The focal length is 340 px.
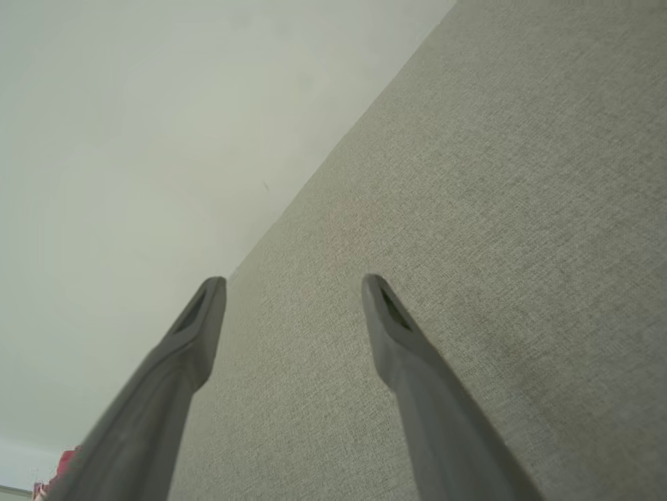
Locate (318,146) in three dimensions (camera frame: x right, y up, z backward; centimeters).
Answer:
(-2.9, 18.5, -62.3)

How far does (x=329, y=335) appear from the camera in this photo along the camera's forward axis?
24.0 centimetres

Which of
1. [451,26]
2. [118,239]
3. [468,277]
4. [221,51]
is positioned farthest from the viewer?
[118,239]

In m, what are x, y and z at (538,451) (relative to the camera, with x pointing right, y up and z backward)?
(0.081, -0.079, -0.131)

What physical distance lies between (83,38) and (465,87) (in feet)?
1.78

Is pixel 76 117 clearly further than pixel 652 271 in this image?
Yes

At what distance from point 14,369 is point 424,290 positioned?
1.08m

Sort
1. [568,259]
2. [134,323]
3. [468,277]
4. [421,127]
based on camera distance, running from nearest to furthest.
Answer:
1. [568,259]
2. [468,277]
3. [421,127]
4. [134,323]

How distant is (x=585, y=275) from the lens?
148mm

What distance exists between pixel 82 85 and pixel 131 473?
65.1cm

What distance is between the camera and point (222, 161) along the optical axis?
0.61 metres

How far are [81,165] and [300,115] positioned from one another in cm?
39.3

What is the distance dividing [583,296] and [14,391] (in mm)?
1232

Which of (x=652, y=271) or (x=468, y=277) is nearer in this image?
(x=652, y=271)

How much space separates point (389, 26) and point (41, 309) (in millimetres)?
896

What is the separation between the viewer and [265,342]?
0.30 metres

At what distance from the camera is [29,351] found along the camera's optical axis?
2.447 feet

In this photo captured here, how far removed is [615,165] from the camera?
0.16m

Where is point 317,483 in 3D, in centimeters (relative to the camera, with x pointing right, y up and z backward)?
(-0.9, -14.0, -19.2)

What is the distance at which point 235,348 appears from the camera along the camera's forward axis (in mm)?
340

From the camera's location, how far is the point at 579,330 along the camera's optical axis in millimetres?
140

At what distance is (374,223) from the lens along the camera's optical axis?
270 millimetres
